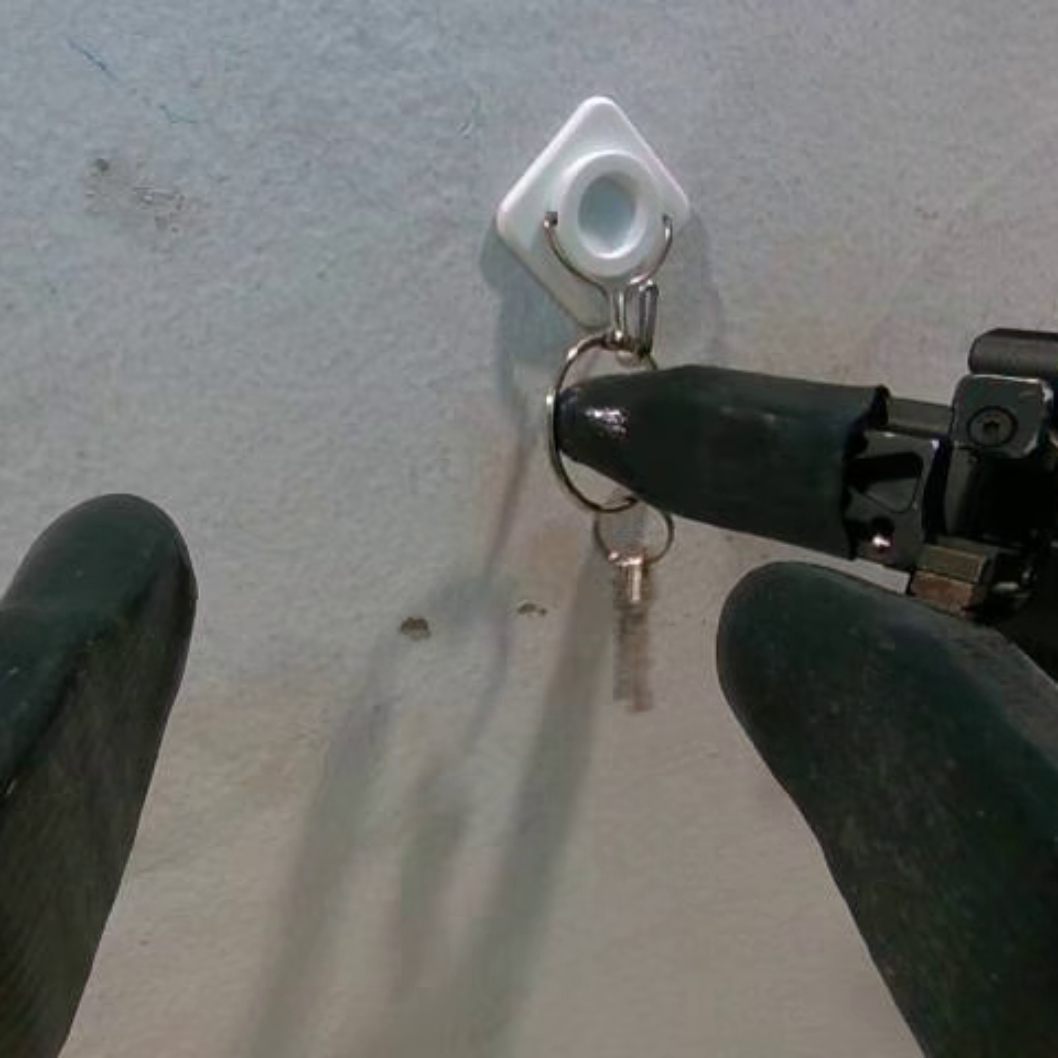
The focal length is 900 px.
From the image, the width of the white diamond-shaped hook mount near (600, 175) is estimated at 4 cm.
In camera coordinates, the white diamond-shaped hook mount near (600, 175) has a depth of 21 cm.
